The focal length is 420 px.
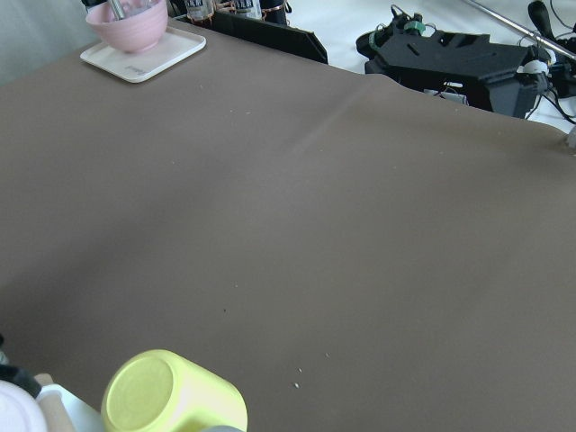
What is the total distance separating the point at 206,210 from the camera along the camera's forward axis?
59.2 centimetres

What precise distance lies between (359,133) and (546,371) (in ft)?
1.332

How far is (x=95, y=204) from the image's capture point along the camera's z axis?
0.647 m

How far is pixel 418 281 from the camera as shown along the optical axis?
44.9 cm

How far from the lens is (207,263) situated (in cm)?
52.3

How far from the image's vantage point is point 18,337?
19.48 inches

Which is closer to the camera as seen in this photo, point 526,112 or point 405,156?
point 405,156

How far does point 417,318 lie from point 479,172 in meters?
0.235

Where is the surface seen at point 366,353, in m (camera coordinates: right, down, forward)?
(0.076, 0.135, 0.405)

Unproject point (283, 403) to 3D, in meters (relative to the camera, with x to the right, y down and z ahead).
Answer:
(-0.006, 0.176, 0.386)

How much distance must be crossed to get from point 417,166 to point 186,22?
882 mm

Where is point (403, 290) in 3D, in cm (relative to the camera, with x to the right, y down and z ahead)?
(12.2, 8.1, 44.5)

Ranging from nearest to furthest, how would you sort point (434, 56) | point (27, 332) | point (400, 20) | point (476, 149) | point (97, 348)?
point (97, 348), point (27, 332), point (476, 149), point (434, 56), point (400, 20)

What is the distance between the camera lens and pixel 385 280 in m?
0.458

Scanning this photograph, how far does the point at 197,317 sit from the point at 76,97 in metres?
0.708

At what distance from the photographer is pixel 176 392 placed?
24.3 cm

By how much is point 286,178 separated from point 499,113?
370 mm

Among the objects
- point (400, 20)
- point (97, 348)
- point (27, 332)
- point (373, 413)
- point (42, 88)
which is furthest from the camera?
point (42, 88)

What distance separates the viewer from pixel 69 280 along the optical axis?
1.789 feet

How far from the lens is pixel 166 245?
55.8 cm

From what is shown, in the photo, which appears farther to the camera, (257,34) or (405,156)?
(257,34)

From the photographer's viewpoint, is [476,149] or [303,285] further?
[476,149]

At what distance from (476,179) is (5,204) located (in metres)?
0.730
